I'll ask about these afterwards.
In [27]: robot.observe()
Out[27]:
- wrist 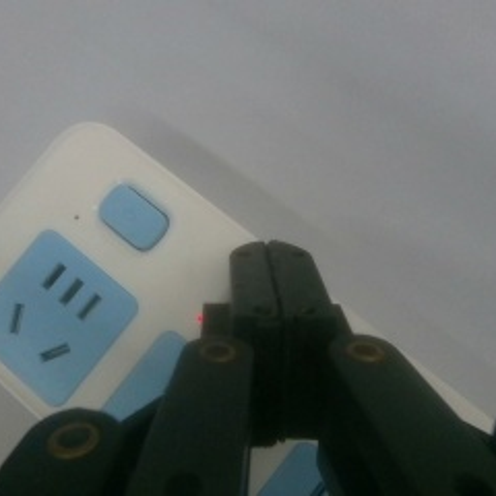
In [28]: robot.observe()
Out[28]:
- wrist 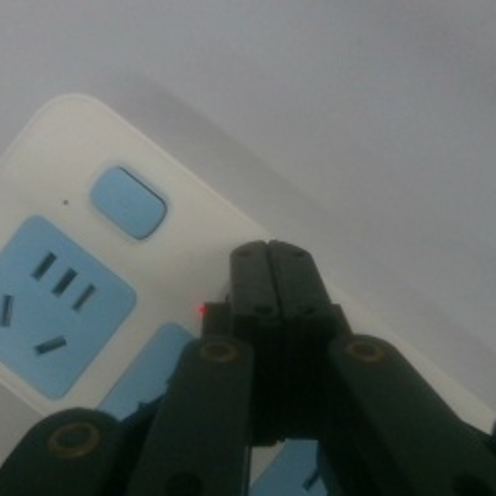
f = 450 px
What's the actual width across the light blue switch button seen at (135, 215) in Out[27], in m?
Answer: 0.012 metres
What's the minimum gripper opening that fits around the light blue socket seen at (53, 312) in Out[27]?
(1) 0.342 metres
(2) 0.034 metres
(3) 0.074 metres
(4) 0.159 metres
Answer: (2)
